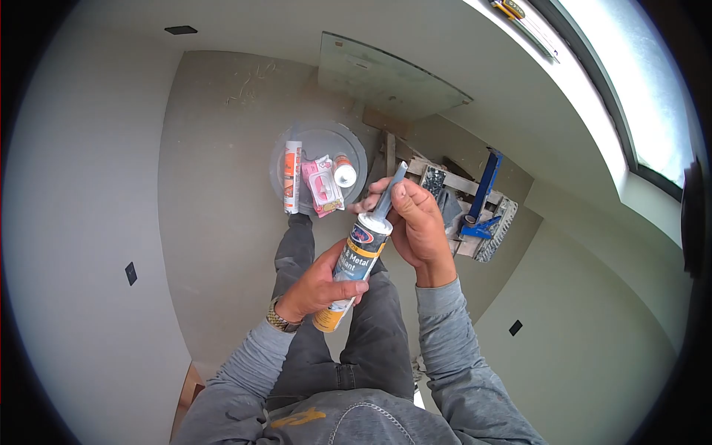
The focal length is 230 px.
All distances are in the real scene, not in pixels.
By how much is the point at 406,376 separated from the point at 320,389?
0.221m

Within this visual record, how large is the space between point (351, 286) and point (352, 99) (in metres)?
0.823

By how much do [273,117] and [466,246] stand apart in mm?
919

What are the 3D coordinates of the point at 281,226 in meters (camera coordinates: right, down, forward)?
(-0.385, 0.033, 1.176)

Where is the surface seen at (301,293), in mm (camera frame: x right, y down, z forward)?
(-75, 105, 312)

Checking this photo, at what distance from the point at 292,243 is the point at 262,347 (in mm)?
534

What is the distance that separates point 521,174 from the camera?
1.105 m

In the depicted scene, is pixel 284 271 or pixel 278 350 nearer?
pixel 278 350

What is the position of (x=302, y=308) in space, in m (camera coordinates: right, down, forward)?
(-0.075, 0.129, 0.313)

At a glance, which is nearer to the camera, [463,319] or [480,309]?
[463,319]

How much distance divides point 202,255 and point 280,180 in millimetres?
874

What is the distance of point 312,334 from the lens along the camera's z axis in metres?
0.532

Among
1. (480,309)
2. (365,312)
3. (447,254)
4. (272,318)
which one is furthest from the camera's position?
(480,309)

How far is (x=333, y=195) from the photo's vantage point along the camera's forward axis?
2.188ft

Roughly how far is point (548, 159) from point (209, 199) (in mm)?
1944

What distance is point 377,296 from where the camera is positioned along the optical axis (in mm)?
669

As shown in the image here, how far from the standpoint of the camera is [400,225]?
311 millimetres

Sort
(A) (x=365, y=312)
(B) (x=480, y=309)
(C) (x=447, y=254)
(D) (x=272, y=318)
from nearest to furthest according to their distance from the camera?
(C) (x=447, y=254), (D) (x=272, y=318), (A) (x=365, y=312), (B) (x=480, y=309)

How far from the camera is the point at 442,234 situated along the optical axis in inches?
10.93

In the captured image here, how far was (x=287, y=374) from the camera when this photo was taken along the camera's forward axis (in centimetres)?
40.9

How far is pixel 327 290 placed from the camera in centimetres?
30.1

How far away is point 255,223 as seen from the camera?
1.124 m

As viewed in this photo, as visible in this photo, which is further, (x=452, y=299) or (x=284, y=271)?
(x=284, y=271)
